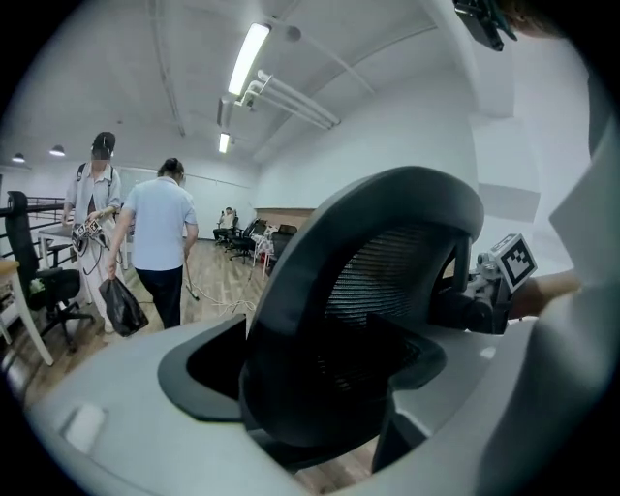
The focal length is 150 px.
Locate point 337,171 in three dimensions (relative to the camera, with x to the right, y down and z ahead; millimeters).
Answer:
(374, -1024, 1862)

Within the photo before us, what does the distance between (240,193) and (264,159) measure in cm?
139.3

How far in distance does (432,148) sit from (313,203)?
169.5 cm

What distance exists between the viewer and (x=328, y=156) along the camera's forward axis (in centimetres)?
201.1

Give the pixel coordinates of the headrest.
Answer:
(387, 271)

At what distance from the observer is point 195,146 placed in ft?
10.315

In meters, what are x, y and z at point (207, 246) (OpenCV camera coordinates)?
(-3.290, 0.003, 4.141)

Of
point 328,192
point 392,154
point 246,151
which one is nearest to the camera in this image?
point 392,154

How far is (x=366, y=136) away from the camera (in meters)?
1.477

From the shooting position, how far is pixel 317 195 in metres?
2.192

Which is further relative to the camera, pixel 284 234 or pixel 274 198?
pixel 274 198

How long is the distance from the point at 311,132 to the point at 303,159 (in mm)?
569

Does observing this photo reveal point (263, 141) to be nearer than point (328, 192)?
No

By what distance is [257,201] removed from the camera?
4524mm

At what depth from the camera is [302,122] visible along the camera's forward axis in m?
2.346

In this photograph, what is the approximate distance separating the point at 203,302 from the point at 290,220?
2.167m

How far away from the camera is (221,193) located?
4173 millimetres

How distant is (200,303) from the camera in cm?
164.7
